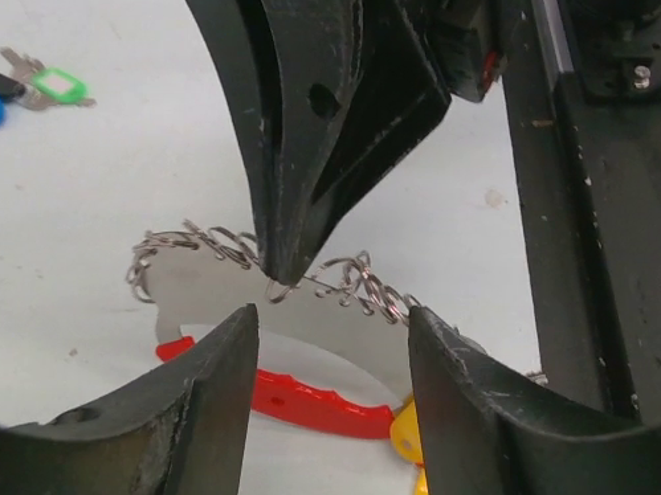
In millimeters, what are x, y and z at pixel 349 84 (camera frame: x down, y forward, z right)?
(-35, 113, 4)

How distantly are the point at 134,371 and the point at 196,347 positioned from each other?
0.18 m

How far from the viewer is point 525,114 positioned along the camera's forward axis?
1.211ft

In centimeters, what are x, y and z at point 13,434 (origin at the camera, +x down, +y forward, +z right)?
(1.6, 4.3, -2.6)

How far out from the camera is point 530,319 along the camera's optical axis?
278 millimetres

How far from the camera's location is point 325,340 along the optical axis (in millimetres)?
217

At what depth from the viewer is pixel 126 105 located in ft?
1.25

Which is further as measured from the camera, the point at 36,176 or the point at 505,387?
the point at 36,176

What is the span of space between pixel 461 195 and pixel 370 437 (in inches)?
6.25

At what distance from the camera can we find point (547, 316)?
0.929 feet

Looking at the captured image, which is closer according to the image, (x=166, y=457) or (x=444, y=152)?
(x=166, y=457)

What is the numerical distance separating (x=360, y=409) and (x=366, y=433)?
0.01m

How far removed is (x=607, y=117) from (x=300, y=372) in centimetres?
26.3

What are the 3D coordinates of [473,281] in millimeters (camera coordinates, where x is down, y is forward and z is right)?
(19, 291, 81)

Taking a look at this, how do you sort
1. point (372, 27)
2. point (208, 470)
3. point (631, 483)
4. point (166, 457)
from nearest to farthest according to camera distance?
point (631, 483) → point (166, 457) → point (208, 470) → point (372, 27)

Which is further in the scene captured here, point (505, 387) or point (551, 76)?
point (551, 76)

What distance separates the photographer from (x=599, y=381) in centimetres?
26.4

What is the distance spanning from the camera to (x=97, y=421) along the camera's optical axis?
0.07 meters

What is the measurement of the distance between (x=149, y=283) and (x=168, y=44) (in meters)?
0.27

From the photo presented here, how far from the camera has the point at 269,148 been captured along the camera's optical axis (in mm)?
142

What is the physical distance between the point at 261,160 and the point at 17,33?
403 millimetres

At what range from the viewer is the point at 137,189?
338mm

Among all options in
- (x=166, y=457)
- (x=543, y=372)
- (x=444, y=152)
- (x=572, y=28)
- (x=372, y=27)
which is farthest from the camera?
(x=572, y=28)
